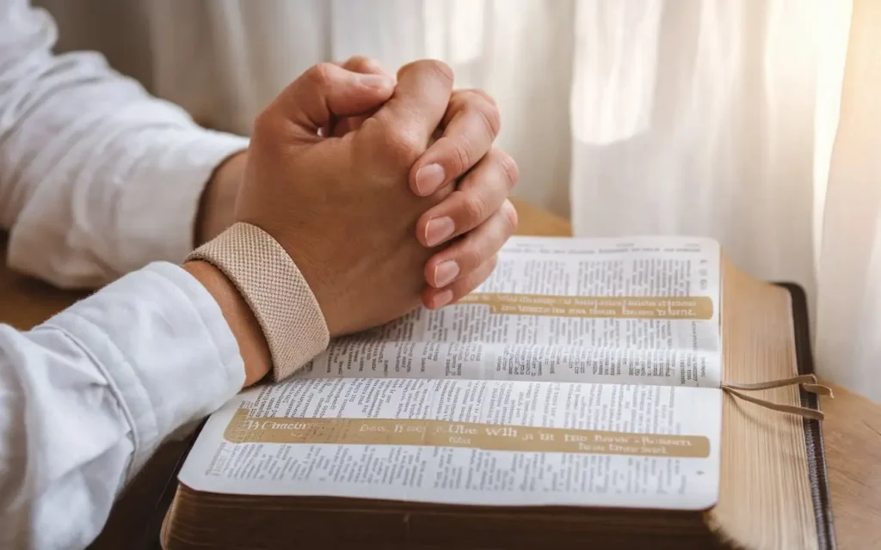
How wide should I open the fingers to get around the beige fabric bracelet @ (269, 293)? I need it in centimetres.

2.4 centimetres

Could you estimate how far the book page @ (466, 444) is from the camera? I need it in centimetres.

48.6 centimetres

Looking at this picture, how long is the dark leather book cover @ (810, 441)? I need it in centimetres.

24.6 centimetres

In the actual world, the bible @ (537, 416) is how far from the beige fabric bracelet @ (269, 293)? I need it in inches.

4.7 inches

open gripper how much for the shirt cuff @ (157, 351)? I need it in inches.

2.4 inches

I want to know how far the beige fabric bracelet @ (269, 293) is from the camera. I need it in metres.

0.539 metres

